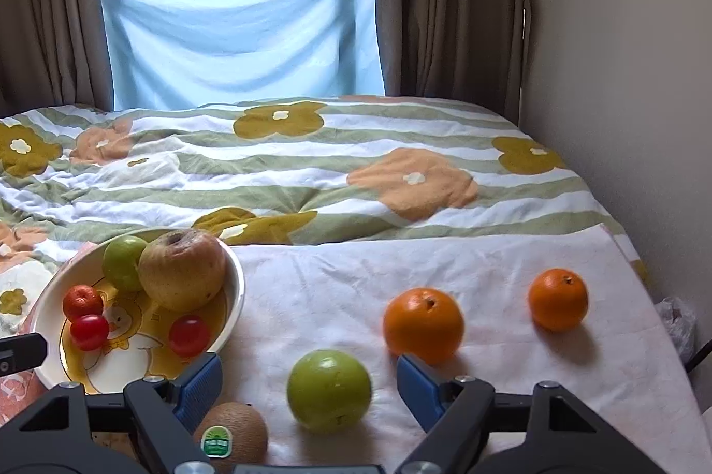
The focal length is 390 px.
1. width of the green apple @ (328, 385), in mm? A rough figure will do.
52 millimeters
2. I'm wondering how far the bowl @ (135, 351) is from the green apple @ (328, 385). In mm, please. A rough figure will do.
167 millimeters
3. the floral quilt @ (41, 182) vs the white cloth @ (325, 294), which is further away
the floral quilt
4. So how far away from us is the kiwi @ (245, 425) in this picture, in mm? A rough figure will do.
216 millimeters
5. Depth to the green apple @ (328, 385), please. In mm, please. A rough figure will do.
220 millimeters
